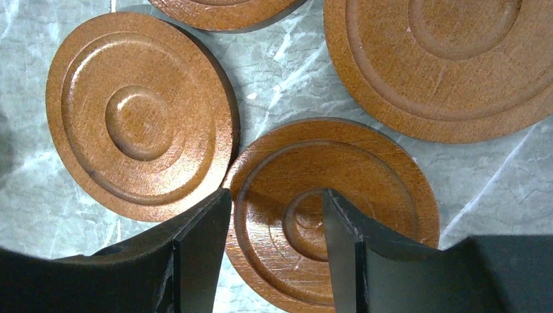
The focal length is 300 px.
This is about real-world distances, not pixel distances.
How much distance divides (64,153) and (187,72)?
0.09 m

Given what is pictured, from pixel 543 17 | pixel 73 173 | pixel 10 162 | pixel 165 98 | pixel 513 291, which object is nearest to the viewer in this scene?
pixel 513 291

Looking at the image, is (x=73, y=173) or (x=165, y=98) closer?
(x=165, y=98)

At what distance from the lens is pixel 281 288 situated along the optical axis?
0.17 meters

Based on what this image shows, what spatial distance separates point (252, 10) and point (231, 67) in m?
0.03

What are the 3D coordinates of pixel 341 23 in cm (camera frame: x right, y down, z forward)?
(2.7, -5.5, 12.4)

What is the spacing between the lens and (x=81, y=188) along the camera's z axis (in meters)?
0.19

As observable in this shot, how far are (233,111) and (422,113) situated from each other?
87mm

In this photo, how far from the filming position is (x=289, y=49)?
0.14 m

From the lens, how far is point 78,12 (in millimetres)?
163

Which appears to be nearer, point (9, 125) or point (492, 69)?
point (492, 69)

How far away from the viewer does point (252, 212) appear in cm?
15.8

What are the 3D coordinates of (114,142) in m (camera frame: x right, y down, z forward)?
(-0.089, -0.008, 0.169)

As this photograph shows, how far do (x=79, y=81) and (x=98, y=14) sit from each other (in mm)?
36

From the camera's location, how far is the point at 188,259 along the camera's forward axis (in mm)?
91

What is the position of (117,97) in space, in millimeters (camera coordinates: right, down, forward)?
(-84, -31, 162)

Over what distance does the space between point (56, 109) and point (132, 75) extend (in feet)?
0.17

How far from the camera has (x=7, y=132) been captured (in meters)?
0.20

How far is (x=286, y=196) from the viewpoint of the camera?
15.3cm

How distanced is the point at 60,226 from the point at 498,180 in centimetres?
26.0

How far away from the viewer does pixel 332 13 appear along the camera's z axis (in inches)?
4.89

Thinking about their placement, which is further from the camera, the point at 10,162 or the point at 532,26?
the point at 10,162

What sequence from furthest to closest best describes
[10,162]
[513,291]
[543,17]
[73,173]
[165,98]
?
[10,162]
[73,173]
[165,98]
[543,17]
[513,291]
